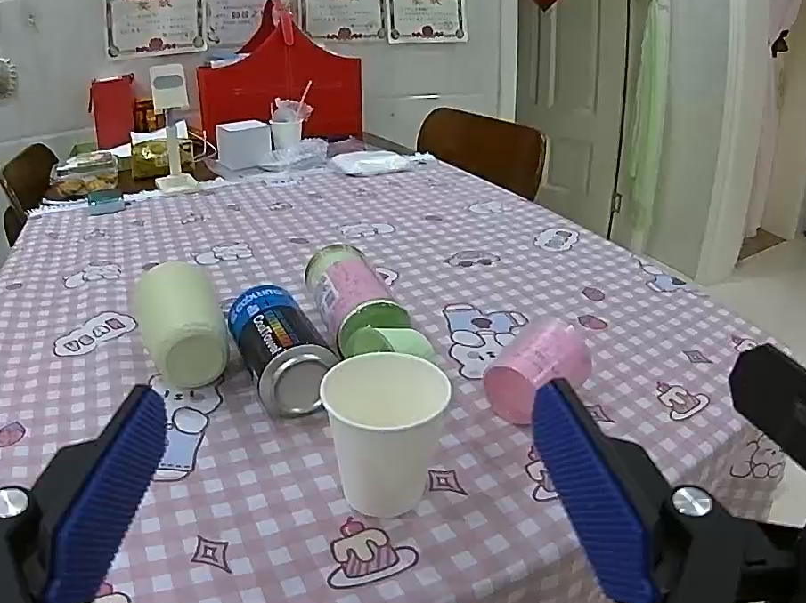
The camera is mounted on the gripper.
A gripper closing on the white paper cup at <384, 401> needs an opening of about 0.061 metres.
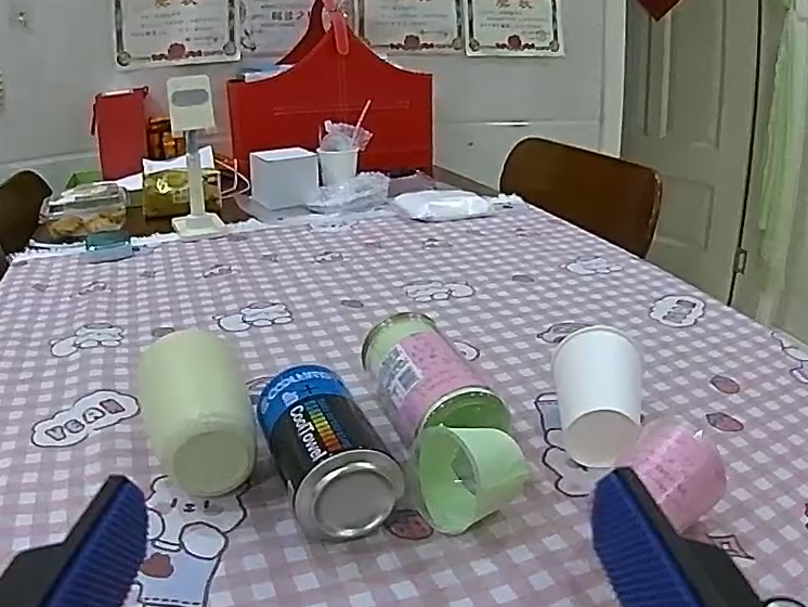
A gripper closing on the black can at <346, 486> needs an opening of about 0.057 metres.
